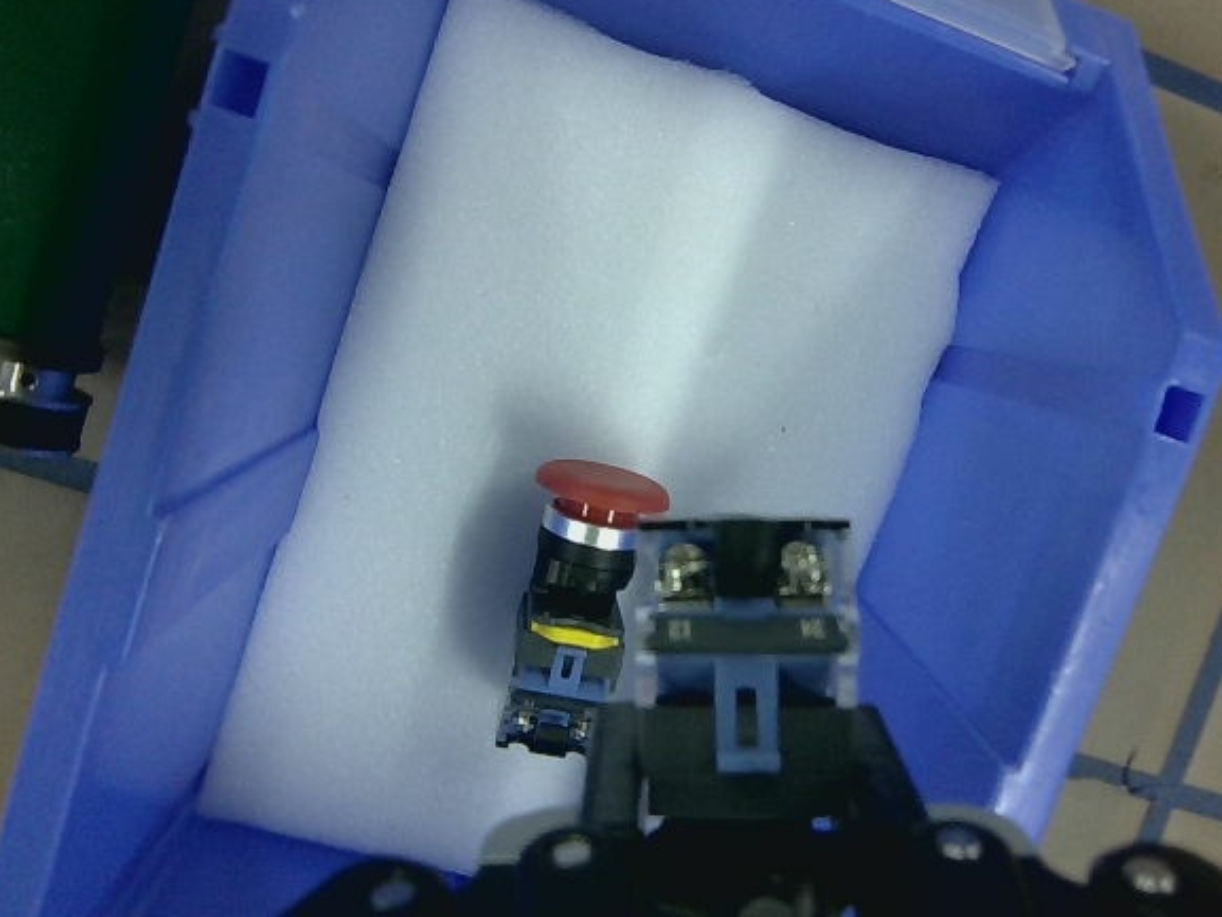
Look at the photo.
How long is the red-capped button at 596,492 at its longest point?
Roughly 3.7 cm at its longest.
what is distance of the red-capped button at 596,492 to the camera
27.3 cm, roughly.
